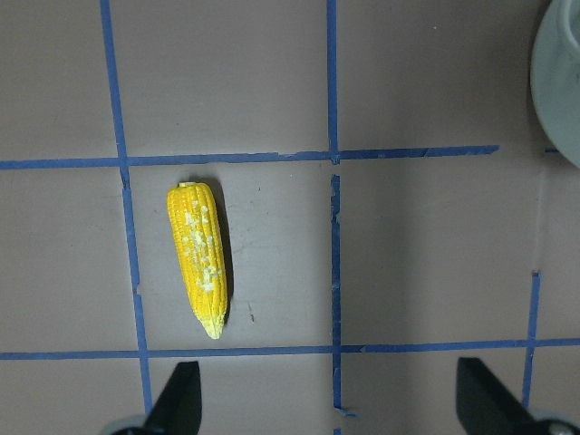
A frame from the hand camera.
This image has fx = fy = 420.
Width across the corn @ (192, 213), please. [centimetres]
Close to 4.9 cm.
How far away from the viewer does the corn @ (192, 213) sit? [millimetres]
I'd estimate 451 mm.
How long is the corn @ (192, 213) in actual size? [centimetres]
Looks like 18.6 cm.
